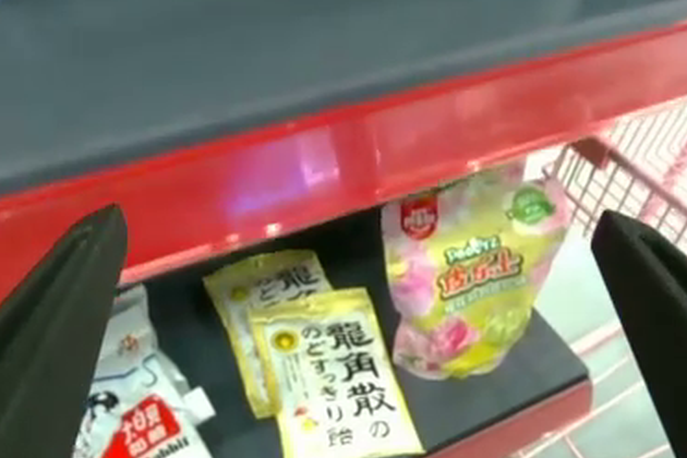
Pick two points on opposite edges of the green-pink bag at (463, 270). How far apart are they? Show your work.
True size ≈ 15.7 cm
Edge pixels: (387, 278), (551, 261)
Apparent size = √((551 − 387)² + (278 − 261)²) = 165 px
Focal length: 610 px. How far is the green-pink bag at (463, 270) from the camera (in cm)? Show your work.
Distance = focal length × true size ÷ apparent size = 610 × 15.7 ÷ 165 = 58.0 cm
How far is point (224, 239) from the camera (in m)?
0.22
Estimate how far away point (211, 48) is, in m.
0.26
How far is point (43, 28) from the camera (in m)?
0.28
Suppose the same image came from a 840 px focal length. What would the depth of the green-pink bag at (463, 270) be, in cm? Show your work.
Distance = focal length × true size ÷ apparent size = 840 × 15.7 ÷ 165 = 79.9 cm
